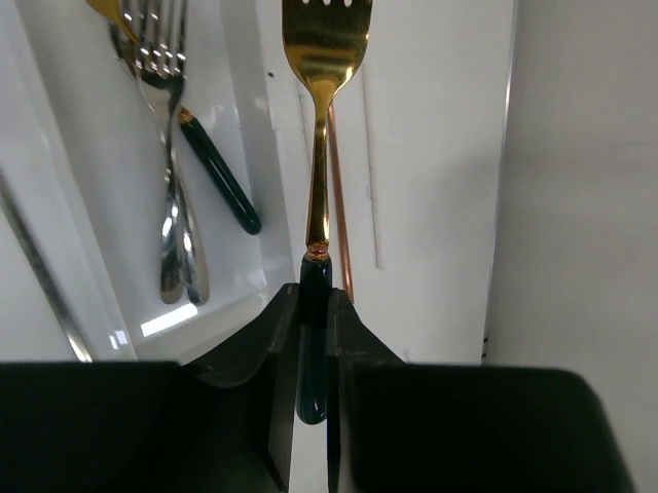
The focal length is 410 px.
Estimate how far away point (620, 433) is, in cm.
54.9
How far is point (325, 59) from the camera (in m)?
0.13
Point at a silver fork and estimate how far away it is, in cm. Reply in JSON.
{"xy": [160, 53], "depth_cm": 20.3}
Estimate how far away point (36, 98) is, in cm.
17.7
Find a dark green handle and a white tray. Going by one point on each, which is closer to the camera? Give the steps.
Dark green handle: pixel (195, 134), depth: about 21.9 cm
White tray: pixel (106, 122), depth: about 19.7 cm
Compare the depths: 19.7 < 21.9
Closer to the camera: white tray
